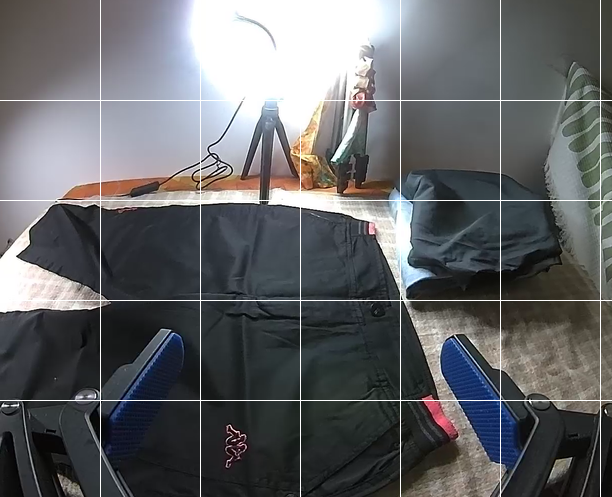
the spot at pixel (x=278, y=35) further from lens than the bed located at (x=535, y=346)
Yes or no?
Yes

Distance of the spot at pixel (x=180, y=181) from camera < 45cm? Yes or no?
No

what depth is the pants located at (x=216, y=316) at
Roughly 32.8cm

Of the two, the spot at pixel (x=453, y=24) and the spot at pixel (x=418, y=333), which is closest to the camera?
The spot at pixel (x=418, y=333)

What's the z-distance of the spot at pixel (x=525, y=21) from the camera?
Roughly 44.2cm

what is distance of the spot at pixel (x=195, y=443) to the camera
Roughly 21.7cm

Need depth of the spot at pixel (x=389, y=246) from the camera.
Roughly 45.6cm

